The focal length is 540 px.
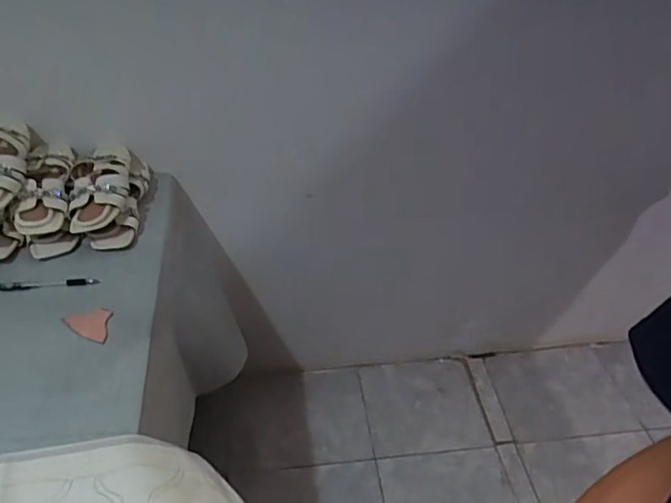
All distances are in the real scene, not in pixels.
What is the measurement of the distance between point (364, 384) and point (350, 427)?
0.526 feet

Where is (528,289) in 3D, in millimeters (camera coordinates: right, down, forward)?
(585, 113, 1639)

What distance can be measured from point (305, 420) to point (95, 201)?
3.198 ft

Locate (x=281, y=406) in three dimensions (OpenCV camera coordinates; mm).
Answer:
(-164, 466, 1632)

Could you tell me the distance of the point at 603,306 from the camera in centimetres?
177.5

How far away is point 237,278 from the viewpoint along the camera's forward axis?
1.387 metres

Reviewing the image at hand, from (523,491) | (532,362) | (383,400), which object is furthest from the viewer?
(532,362)

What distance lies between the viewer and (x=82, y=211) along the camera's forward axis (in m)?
0.954

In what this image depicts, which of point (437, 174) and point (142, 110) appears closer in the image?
point (437, 174)

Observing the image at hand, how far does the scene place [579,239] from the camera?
155.6 centimetres

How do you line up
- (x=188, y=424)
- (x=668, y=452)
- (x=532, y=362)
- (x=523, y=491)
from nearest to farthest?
(x=668, y=452) < (x=188, y=424) < (x=523, y=491) < (x=532, y=362)

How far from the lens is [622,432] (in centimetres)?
160.5

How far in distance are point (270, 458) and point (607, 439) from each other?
979mm

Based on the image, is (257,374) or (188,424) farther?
(257,374)

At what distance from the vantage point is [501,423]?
163.8cm

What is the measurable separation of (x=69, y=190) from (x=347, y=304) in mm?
797

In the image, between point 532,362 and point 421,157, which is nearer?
point 421,157

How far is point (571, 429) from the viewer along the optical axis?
1.621 metres

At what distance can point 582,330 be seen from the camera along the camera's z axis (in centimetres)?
184.6

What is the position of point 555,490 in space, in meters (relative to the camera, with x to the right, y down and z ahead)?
(0.597, 0.650, 1.474)

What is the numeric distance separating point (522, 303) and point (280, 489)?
91.8 cm

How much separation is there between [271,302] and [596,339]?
1160mm

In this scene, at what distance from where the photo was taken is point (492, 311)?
5.651ft
